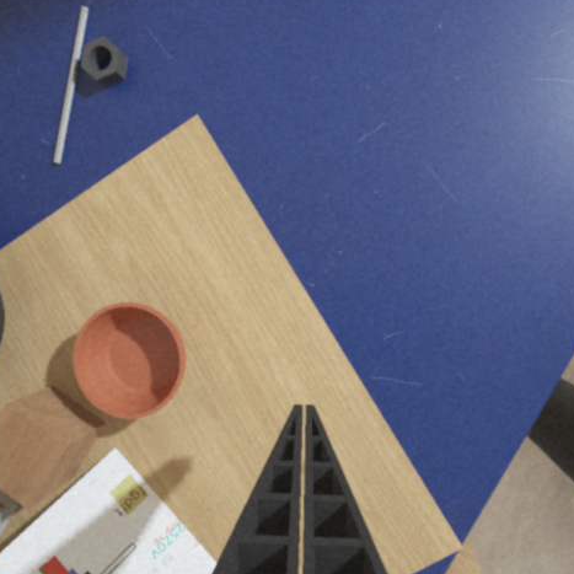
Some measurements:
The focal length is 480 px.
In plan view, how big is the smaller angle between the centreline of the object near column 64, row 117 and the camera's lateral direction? 78 degrees
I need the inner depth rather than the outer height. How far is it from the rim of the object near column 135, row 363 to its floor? 19 mm
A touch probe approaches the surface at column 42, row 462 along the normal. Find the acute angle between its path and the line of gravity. 0 degrees
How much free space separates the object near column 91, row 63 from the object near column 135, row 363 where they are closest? 114 mm
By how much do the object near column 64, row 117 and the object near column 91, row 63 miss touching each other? 7 mm
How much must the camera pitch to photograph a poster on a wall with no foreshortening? 81 degrees
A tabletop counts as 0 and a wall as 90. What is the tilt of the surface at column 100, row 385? 71 degrees
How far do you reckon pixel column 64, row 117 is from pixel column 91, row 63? 32 mm
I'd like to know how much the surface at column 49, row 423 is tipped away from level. 90 degrees
